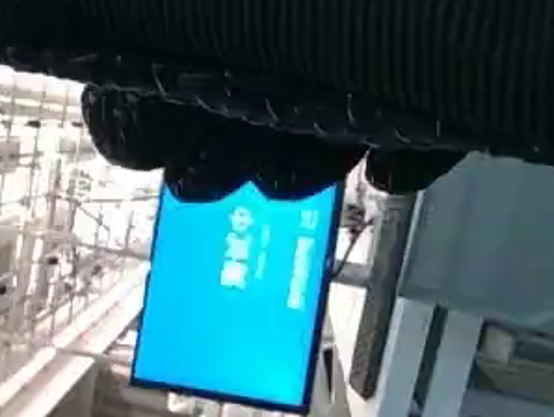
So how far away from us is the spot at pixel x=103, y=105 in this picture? ~4.0 in
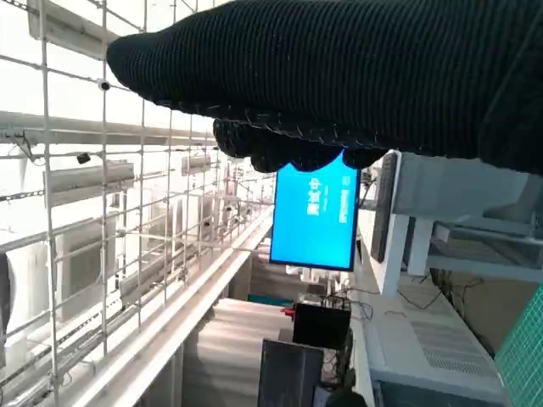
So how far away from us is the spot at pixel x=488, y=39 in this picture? ~2.0 in
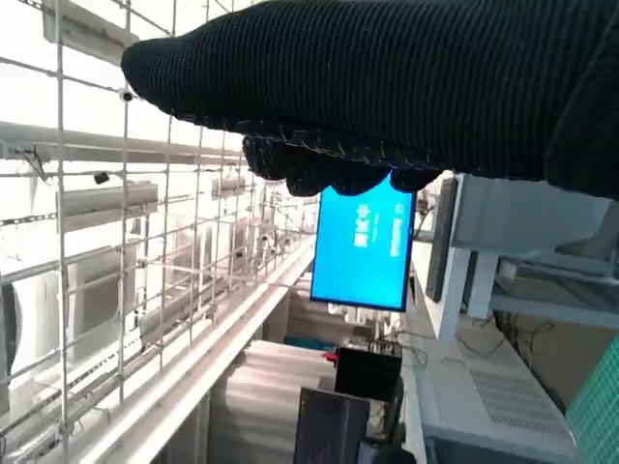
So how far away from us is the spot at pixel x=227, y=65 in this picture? ~2.7 in
